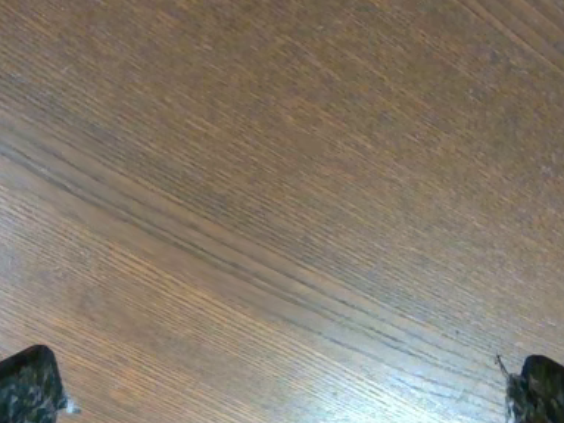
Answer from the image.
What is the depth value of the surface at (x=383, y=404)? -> 25.5 cm from the camera.
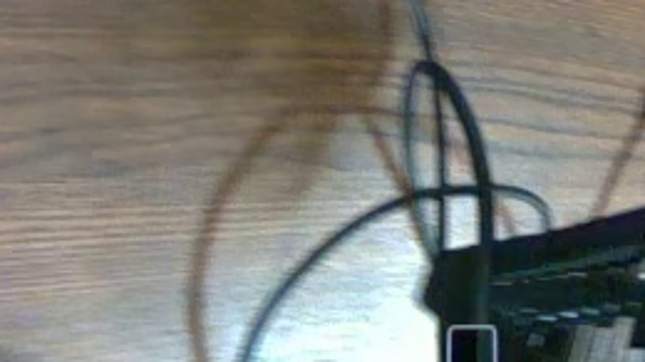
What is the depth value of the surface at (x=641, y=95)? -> 32.6 cm from the camera.
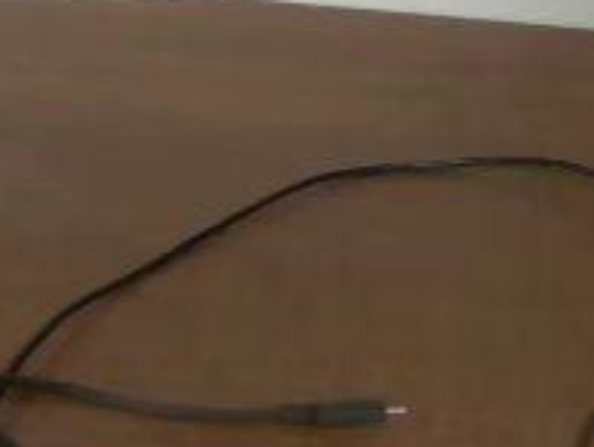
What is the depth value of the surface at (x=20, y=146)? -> 46.0 cm from the camera.
